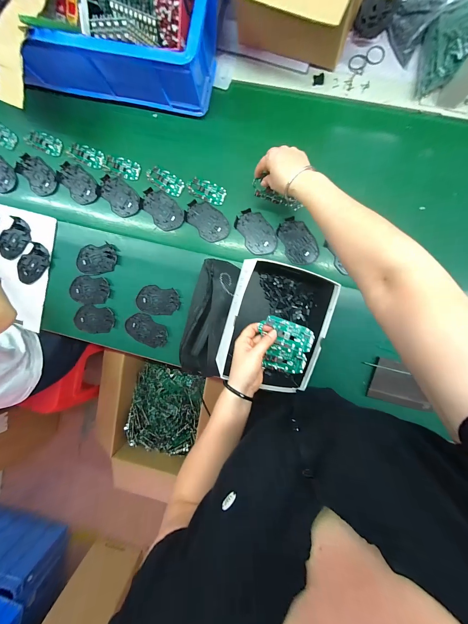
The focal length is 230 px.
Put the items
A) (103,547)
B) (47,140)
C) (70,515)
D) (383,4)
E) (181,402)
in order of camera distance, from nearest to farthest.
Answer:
(383,4), (47,140), (181,402), (103,547), (70,515)

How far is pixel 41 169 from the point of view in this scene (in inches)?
23.28

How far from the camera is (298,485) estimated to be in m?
0.21

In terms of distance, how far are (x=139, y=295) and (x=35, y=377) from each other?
49.9 centimetres

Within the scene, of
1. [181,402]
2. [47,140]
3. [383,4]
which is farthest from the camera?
[181,402]

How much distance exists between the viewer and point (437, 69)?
43.6 centimetres

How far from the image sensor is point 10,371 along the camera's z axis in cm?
67.4

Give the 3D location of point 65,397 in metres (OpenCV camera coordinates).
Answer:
(-0.696, 0.352, 0.951)

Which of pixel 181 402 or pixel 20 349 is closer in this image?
pixel 20 349

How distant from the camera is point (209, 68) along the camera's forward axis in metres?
0.50

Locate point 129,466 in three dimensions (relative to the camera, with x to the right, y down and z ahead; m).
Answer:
(-0.470, 0.693, 1.030)

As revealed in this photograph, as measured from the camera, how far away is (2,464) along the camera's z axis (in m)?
1.18

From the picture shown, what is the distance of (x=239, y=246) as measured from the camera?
22.23 inches

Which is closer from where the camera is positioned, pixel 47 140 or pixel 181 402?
pixel 47 140

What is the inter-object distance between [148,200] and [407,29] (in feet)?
2.09

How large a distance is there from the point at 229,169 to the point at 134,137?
0.25 m

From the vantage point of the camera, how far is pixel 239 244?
1.849ft

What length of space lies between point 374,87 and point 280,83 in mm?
201

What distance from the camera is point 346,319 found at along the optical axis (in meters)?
0.56

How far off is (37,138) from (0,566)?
85.27 inches

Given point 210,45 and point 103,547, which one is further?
point 103,547

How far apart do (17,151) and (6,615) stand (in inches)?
80.66

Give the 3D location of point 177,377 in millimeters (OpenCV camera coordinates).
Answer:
(-271, 314, 1098)
